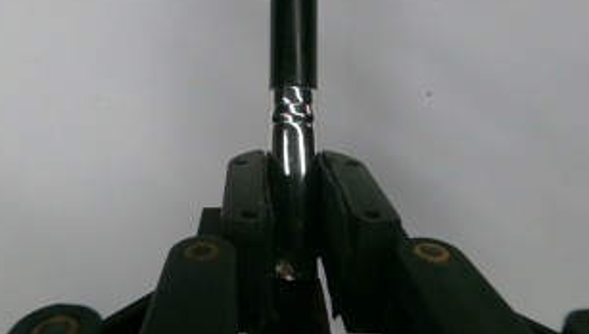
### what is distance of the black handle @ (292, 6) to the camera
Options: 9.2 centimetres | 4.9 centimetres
9.2 centimetres

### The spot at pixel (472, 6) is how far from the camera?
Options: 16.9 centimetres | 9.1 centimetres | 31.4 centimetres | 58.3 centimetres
16.9 centimetres

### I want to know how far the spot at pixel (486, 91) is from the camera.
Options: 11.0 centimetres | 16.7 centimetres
16.7 centimetres

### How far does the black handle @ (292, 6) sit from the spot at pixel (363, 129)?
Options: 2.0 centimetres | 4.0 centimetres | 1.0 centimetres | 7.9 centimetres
7.9 centimetres

